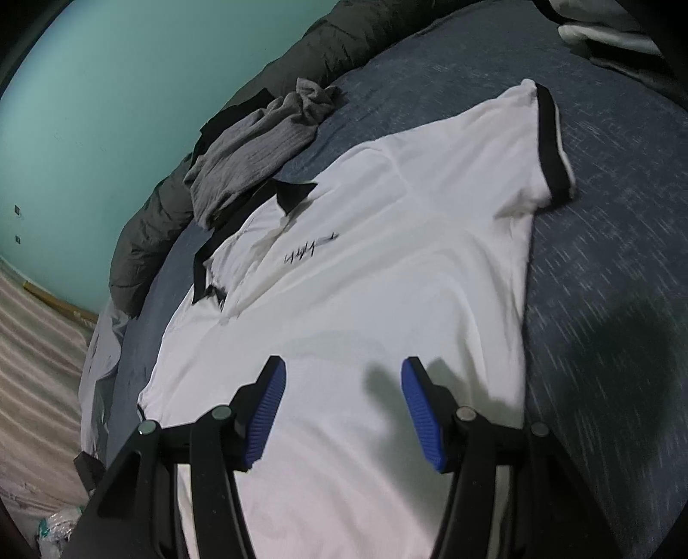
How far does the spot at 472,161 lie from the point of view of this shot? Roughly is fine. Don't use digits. sixteen centimetres
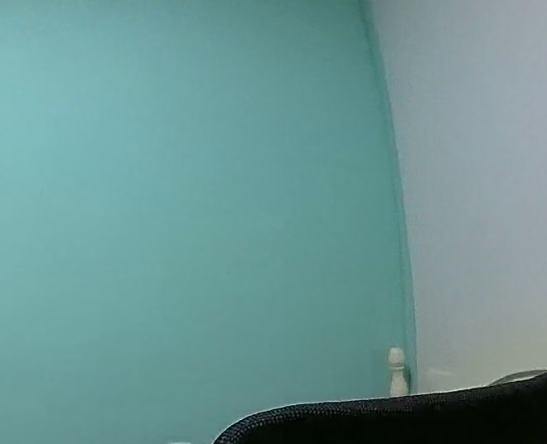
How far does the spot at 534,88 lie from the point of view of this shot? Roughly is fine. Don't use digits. one hundred twenty-two centimetres
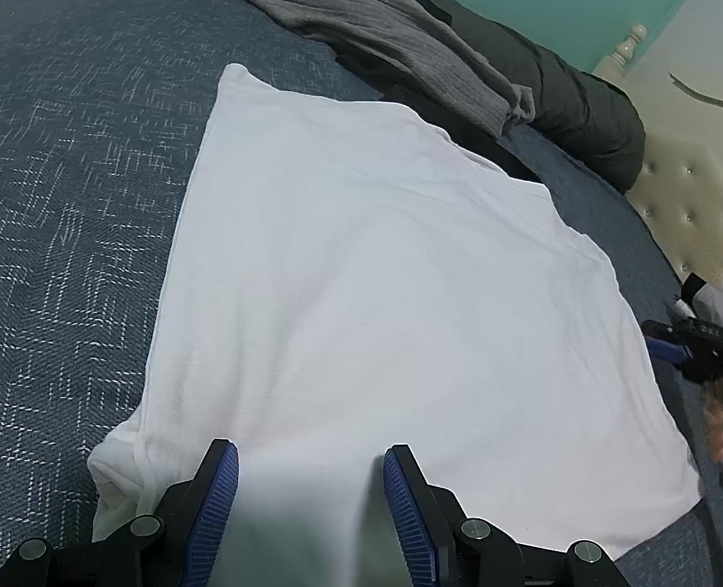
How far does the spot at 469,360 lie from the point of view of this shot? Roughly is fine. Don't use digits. seventeen centimetres
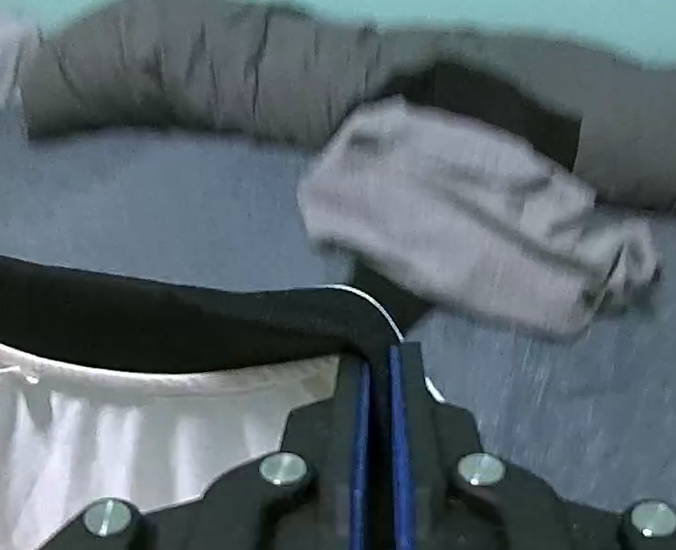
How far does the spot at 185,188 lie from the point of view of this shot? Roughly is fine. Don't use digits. eighty-three centimetres
